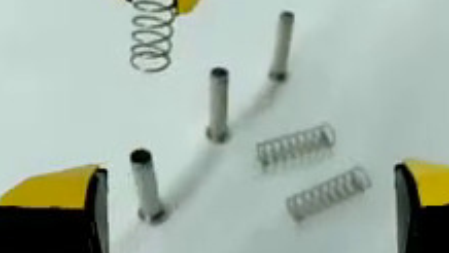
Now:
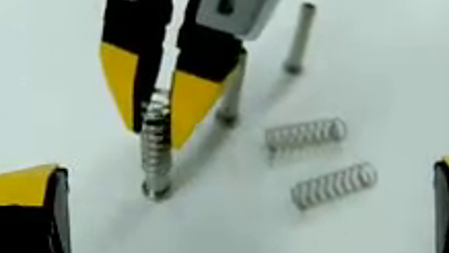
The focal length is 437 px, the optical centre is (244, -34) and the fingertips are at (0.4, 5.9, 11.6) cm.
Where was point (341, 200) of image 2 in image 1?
[336, 207]
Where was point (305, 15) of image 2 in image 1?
[285, 22]
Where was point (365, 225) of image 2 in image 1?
[361, 230]
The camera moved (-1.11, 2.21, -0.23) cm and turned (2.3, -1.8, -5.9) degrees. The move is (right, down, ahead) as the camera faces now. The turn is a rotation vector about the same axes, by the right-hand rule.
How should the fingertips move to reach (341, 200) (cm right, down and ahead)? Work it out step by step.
In image 1: (336, 207)
Lens distortion: too large to triangulate
Depth by eye ≈ 23.2 cm
Right of the camera ≈ 5.8 cm
Down from the camera ≈ 14.2 cm
From the fingertips = (right, down, depth) - fingertips = (5.8, 14.2, 23.2) - (0.4, 5.9, 11.6) = (5.4, 8.3, 11.6) cm
If I closed now, would that point be between the fingertips? no
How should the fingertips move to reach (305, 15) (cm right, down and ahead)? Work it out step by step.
In image 1: (285, 22)
Lens distortion: small
With the camera's turn undone = (285, 22) rotated by (-2.3, 1.8, 5.9) degrees = (292, 45)
Shift in y = 45 - 15 = 30 px
Pixels from centre = 45 - (-34) = 79 px
Depth = (focal length × move down - pixels from centre × move ahead) / shift = (437 × 2.21 - 79 × (-0.23)) / 30 = (965.77 - (-18.17)) / 30 = 983.94 / 30 = 32.8 cm
Right of the camera = (x - centre x) × depth / focal length = (305 - 244) × 32.8 / 437 = 4.6 cm
Down from the camera = (y - centre y) × depth / focal length = (15 - (-34)) × 32.8 / 437 = 3.7 cm
From the fingertips = (right, down, depth) - fingertips = (4.6, 3.7, 32.8) - (0.4, 5.9, 11.6) = (4.2, -2.2, 21.2) cm
If I closed now, would that point be between the fingertips? no
